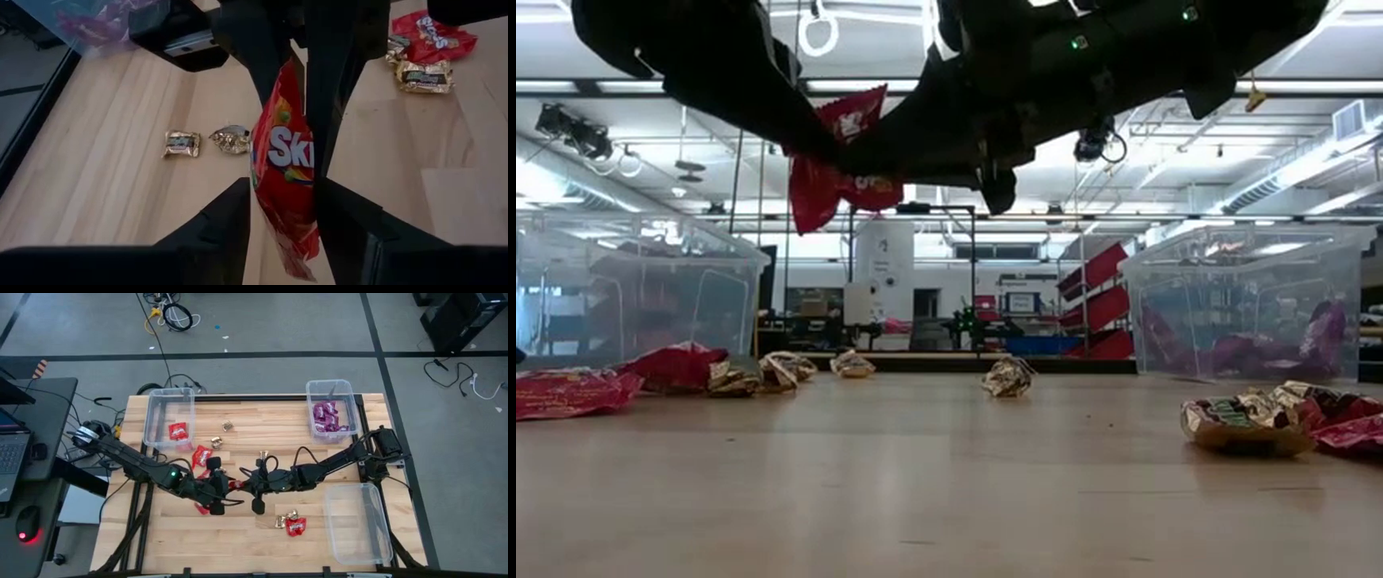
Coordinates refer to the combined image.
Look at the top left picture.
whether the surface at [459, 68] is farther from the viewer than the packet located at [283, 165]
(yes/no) Yes
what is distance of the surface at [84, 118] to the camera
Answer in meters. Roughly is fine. Looks like 0.41 m.
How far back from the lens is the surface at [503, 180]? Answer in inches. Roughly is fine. Somewhere near 8 in.
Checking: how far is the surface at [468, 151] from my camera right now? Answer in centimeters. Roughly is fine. Close to 23 cm.
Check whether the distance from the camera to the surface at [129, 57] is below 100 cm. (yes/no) Yes
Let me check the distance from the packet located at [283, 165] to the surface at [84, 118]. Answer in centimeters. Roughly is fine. It's about 42 cm.
